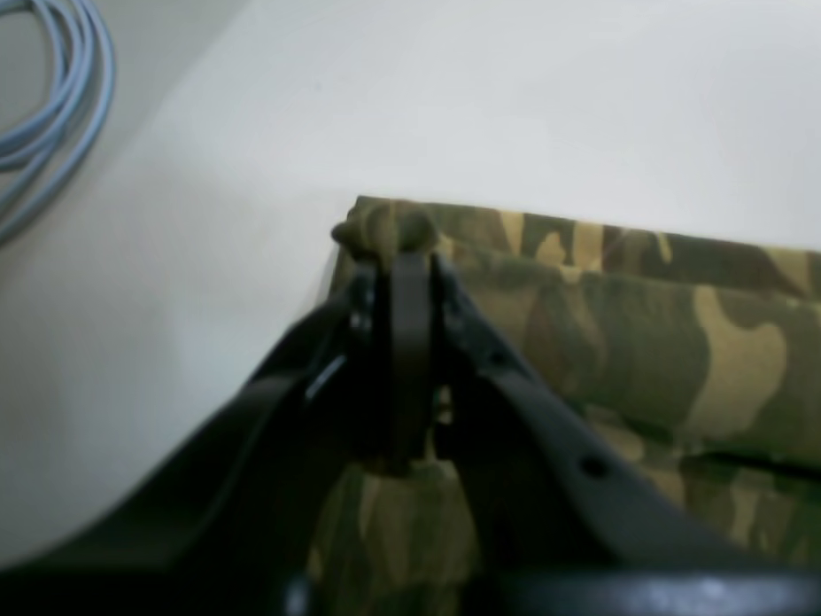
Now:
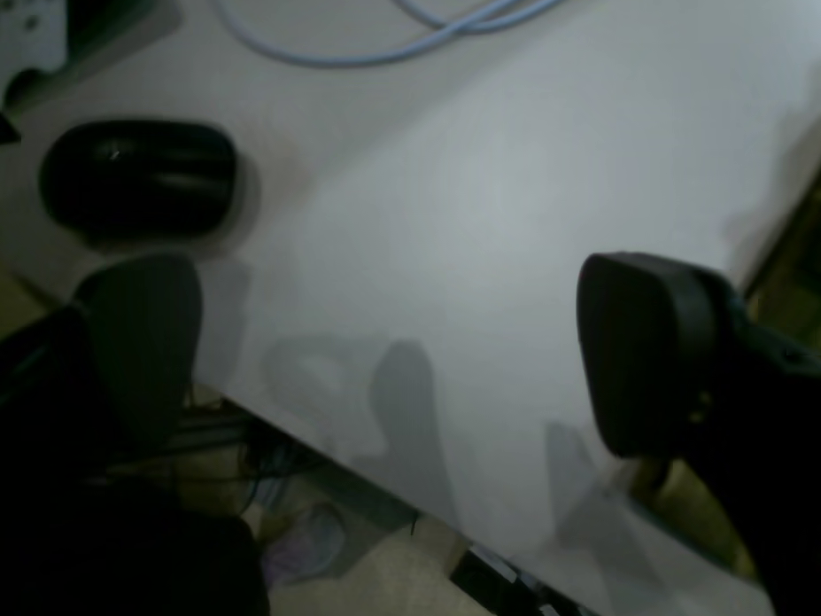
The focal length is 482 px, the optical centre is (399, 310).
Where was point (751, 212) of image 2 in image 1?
hidden
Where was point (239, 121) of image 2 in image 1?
out of view
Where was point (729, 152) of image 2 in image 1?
[227, 346]
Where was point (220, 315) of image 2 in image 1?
out of view
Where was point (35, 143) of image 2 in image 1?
out of view
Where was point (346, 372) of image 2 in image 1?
out of view
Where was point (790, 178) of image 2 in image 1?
hidden
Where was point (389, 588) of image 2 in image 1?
out of view
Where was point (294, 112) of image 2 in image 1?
out of view
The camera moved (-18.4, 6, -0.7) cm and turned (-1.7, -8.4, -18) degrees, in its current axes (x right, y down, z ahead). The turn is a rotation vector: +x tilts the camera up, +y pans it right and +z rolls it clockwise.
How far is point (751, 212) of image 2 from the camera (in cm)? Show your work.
In image 1: hidden, so can't triangulate
Estimated depth ≈ 20.2 cm
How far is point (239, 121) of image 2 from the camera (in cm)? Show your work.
In image 1: out of view, so can't triangulate
Estimated depth ≈ 27.4 cm
